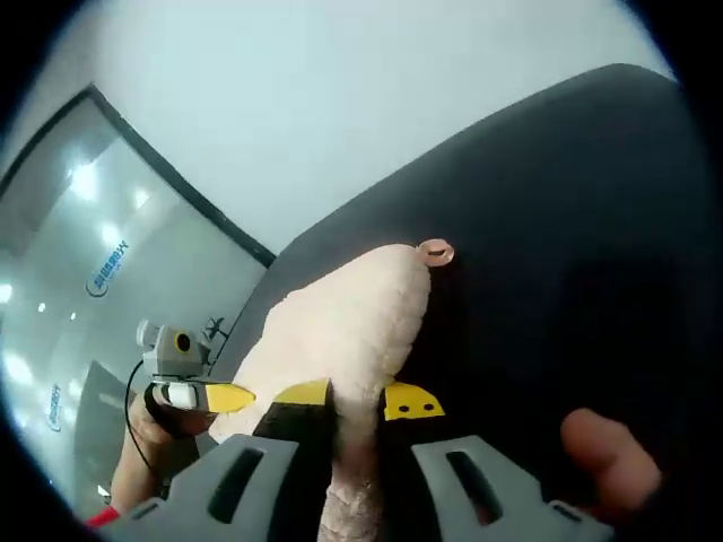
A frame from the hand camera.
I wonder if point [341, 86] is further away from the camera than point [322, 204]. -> No.
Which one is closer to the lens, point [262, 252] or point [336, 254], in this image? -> Point [336, 254].
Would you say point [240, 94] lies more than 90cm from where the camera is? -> No.
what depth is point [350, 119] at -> 41.5cm.
